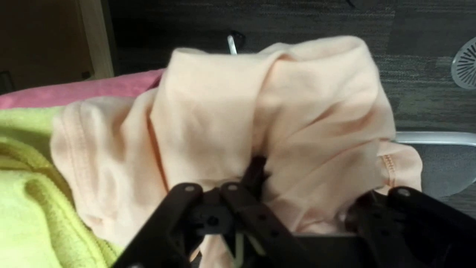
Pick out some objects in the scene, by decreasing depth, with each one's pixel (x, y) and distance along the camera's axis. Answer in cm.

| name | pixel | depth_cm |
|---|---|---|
| pink cloth | [133, 85] | 21.1 |
| yellow towel | [40, 226] | 14.3 |
| pink cloth | [319, 111] | 13.3 |

